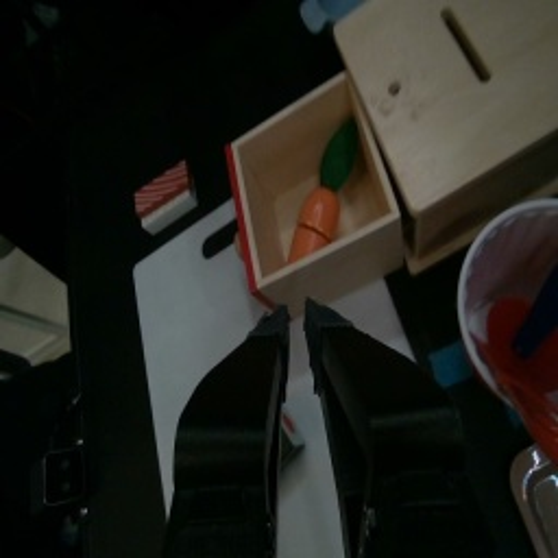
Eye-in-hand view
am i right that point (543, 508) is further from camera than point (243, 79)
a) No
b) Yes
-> a)
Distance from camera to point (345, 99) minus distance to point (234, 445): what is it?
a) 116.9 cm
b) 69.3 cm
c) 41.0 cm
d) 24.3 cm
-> d)
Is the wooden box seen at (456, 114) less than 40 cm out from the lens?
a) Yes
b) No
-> a)
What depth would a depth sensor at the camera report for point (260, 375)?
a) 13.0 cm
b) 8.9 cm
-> b)
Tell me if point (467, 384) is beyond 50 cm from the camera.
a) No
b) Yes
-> a)
